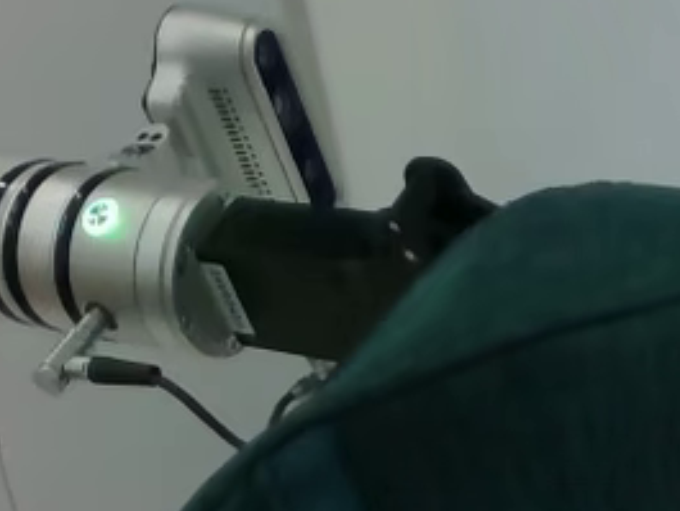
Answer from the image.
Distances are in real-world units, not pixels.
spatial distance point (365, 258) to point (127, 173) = 10.1 cm
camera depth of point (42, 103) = 136.8 cm
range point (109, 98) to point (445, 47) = 44.8 cm
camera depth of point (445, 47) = 101.5 cm
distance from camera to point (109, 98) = 137.4 cm
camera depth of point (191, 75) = 55.4 cm
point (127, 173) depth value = 52.6 cm
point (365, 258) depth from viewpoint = 47.0 cm
